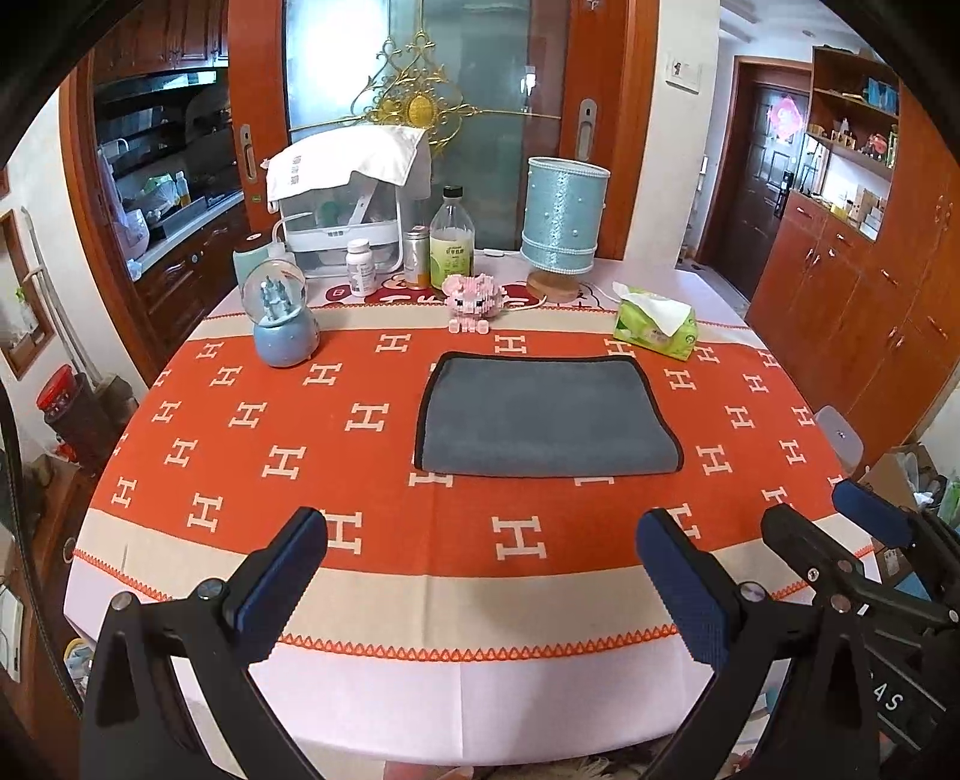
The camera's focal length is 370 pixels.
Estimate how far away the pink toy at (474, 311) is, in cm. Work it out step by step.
Real size ≈ 8.5 cm
Opposite edges: (474, 276), (474, 331)
Size in pixels = 331 - 276 = 55 px
Depth = focal length · real size / size in pixels = 370 · 8.5 / 55 = 57.2 cm
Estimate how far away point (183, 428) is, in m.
0.41
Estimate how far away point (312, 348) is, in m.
0.51
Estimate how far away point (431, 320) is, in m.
0.59
